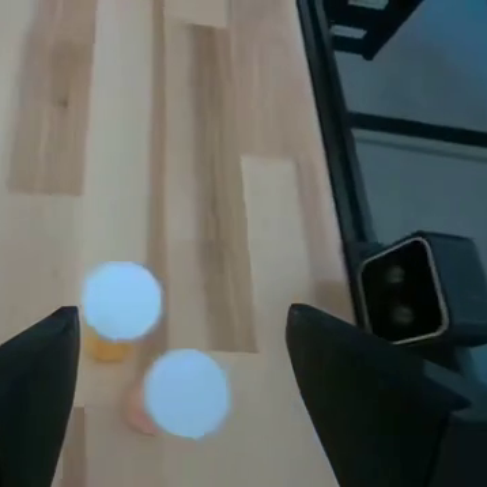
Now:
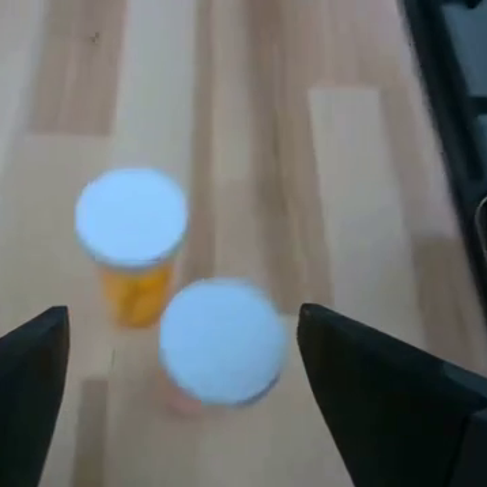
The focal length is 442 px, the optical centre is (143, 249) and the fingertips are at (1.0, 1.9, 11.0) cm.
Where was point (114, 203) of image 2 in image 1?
[111, 293]
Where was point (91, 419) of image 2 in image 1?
[73, 444]
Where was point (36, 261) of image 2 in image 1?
[21, 310]
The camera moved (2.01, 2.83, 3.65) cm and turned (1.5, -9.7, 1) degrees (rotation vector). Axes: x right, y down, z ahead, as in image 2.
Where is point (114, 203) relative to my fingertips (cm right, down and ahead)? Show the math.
Match in image 1: (111, 293)
Lens distortion: small
Without the rotation = (111, 293) rotated by (-1.5, 9.7, -1) degrees = (187, 305)
Disparity in y = 305 - 203 = 102 px
Pixels from centre = 305 - 249 = 56 px
Depth = (focal length * move down - pixels from centre * move ahead) / disparity = (442 * 2.83 - 56 * 3.65) / 102 = (1250.86 - 204.4) / 102 = 1046.46 / 102 = 10.3 cm
Right of the camera = (x - centre x) * depth / focal length = (114 - 143) * 10.3 / 442 = -0.7 cm
Down from the camera = (y - centre y) * depth / focal length = (203 - 249) * 10.3 / 442 = -1.1 cm
From the fingertips = (right, down, depth) - fingertips = (-0.7, -1.1, 10.3) - (1.0, 1.9, 11.0) = (-1.7, -3.0, -0.7) cm
Between the fingers? no
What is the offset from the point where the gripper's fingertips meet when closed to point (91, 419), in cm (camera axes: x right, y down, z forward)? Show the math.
Match in image 1: (73, 444)
Lens distortion: small
Without the rotation = (73, 444) rotated by (-1.5, 9.7, -1) degrees = (152, 456)
Disparity in x = 152 - 91 = 61 px
Pixels from centre = 152 - 143 = 9 px
Depth = (focal length * move right - pixels from centre * move ahead) / disparity = (442 * 2.01 - 9 * 3.65) / 61 = (888.42 - 32.85) / 61 = 855.57 / 61 = 14.0 cm
Right of the camera = (x - centre x) * depth / focal length = (91 - 143) * 14.0 / 442 = -1.6 cm
Down from the camera = (y - centre y) * depth / focal length = (419 - 249) * 14.0 / 442 = 5.4 cm
From the fingertips = (right, down, depth) - fingertips = (-1.6, 5.4, 14.0) - (1.0, 1.9, 11.0) = (-2.6, 3.5, 3.0) cm
Between the fingers? no
